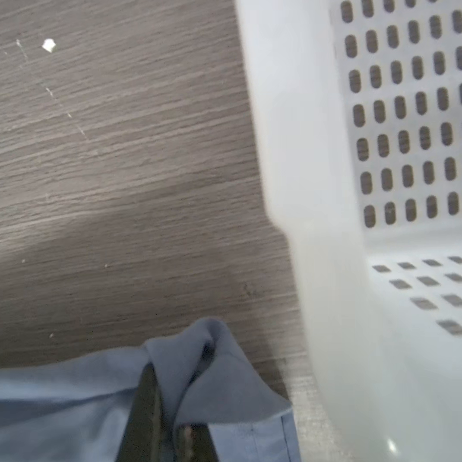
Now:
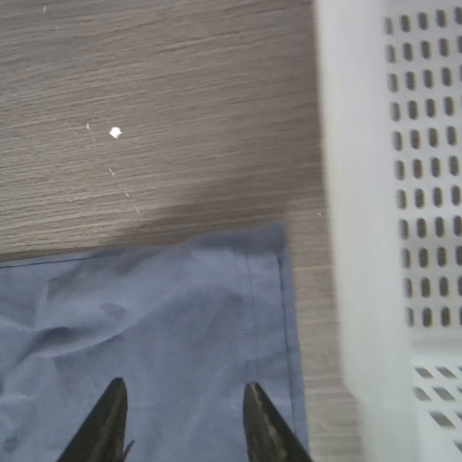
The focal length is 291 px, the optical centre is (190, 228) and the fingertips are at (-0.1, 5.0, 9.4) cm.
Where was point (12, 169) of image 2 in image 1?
out of view
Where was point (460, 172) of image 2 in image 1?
[440, 35]
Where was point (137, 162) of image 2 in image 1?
[77, 76]
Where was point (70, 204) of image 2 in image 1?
[9, 134]
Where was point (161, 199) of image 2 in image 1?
[107, 115]
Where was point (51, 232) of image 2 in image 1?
out of view
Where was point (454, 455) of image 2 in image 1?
[434, 331]
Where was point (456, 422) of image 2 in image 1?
[440, 304]
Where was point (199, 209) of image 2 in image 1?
[149, 121]
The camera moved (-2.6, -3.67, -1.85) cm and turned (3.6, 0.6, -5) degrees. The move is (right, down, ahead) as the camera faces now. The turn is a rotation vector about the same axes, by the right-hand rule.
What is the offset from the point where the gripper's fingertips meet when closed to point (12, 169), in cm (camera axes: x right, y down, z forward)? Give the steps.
In image 1: out of view, so can't triangulate
Depth by eye ≈ 20.4 cm
Right of the camera ≈ -12.4 cm
Down from the camera ≈ -3.9 cm
Offset = (right, down, depth) - fingertips = (-12.4, -3.9, 20.4) - (-0.1, 5.0, 9.4) = (-12.3, -8.9, 11.0) cm
Between the fingers? no
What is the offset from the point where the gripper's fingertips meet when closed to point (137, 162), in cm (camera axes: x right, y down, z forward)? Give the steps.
In image 1: (77, 76)
Lens distortion: small
With the camera's turn undone = (77, 76) rotated by (-3.6, -0.6, 5) degrees = (90, 89)
Parallax in y = 89 - 162 = -73 px
Pixels from centre = 89 - 228 = -139 px
Depth = (focal length × move down - pixels from centre × move ahead) / parallax = (291 × (-3.67) - (-139) × (-1.85)) / (-73) = (-1067.97 - 257.15) / (-73) = -1325.12 / (-73) = 18.2 cm
Right of the camera ≈ -3.3 cm
Down from the camera ≈ -3.9 cm
Offset = (right, down, depth) - fingertips = (-3.3, -3.9, 18.2) - (-0.1, 5.0, 9.4) = (-3.2, -8.9, 8.8) cm
Between the fingers? no
